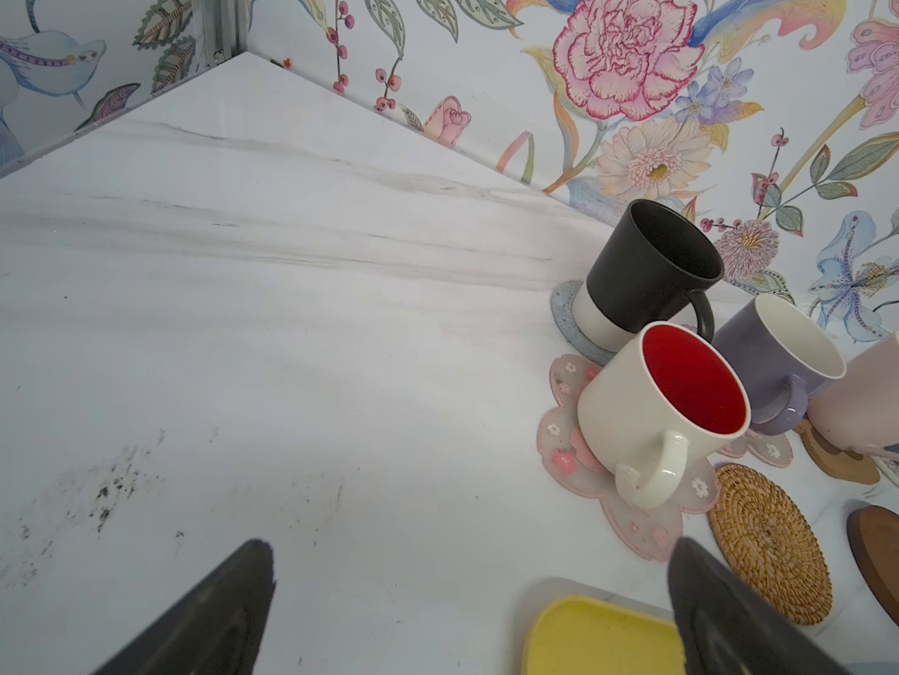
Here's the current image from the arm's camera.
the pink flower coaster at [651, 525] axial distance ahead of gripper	5 in
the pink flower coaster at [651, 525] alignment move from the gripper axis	right: 5 in, down: 6 in
